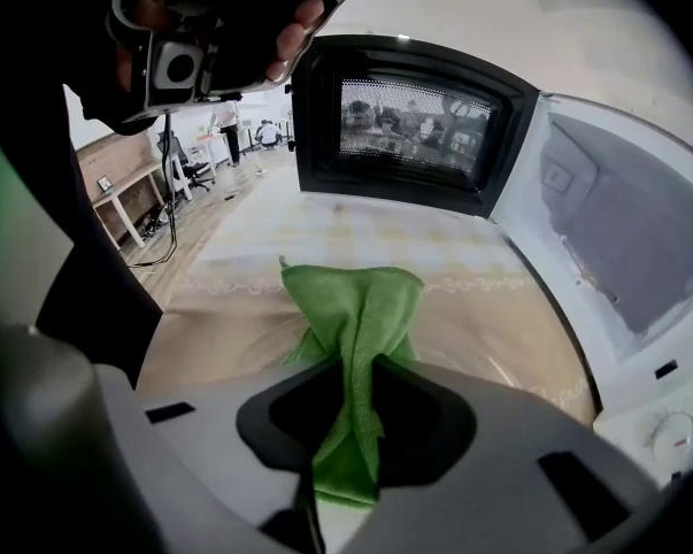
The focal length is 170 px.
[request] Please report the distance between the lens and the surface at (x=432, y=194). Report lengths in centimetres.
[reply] 25.1 centimetres
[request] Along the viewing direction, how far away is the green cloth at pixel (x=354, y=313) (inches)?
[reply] 4.5 inches
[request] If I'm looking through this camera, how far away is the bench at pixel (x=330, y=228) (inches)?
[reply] 9.4 inches
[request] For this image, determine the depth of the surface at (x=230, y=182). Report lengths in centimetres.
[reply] 260.5 centimetres
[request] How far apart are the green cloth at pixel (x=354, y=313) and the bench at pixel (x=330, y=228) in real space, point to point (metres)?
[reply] 0.156 metres
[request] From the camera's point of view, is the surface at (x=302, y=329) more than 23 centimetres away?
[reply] no
